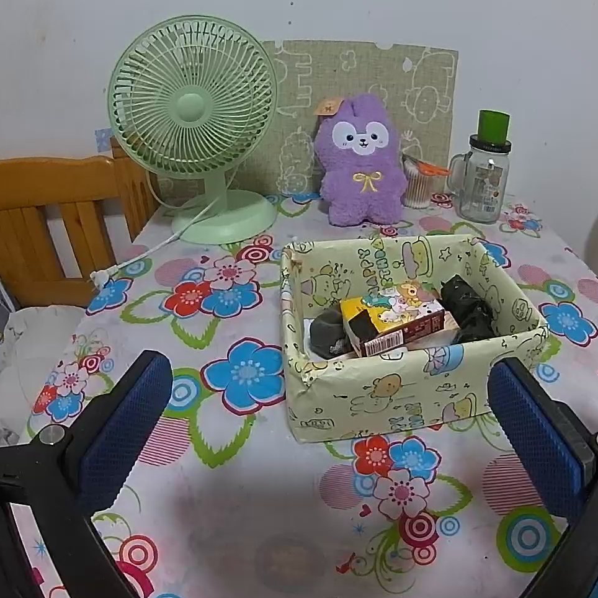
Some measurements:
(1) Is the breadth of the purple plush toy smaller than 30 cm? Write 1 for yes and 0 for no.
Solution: 1
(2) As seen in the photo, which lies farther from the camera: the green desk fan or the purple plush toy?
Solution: the purple plush toy
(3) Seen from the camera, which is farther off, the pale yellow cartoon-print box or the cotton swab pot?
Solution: the cotton swab pot
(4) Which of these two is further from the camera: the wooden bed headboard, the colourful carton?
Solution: the wooden bed headboard
